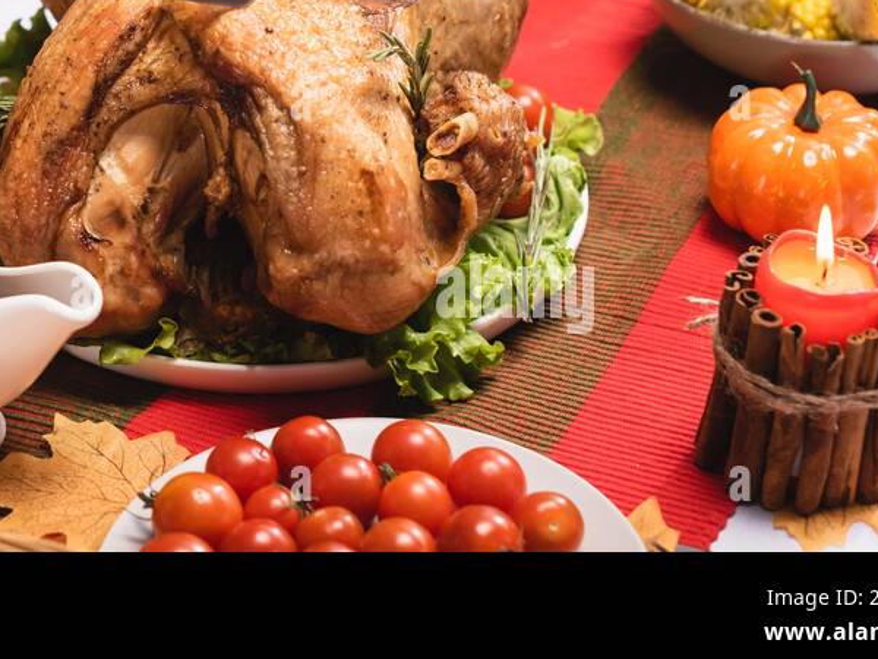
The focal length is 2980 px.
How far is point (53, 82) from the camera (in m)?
1.238
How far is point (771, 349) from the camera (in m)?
1.126
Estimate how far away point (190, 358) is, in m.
1.223
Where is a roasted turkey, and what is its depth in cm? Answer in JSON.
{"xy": [281, 107], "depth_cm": 118.7}
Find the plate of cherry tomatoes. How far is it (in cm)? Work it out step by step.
Location: (369, 494)
Edge pixels: (141, 494), (624, 517)
Apparent size = sqrt((624 - 141)^2 + (517 - 494)^2) = 484 px
Actual size ≈ 17.9 cm
Distance from the camera = focal length * actual size / apparent size = 2980 * 17.9 / 484 = 110.2 cm
